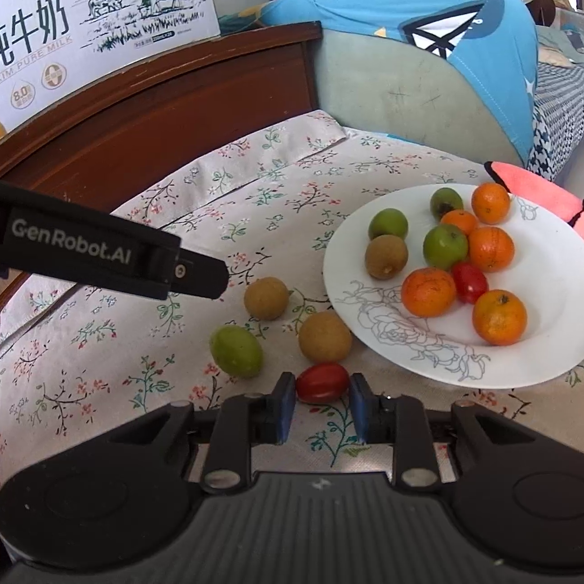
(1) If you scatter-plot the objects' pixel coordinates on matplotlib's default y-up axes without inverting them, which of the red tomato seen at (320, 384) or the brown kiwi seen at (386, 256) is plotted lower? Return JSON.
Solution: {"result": "the brown kiwi"}
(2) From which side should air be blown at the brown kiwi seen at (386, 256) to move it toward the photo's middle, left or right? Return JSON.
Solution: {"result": "right"}
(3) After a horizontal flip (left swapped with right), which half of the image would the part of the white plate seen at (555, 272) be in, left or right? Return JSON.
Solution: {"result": "left"}
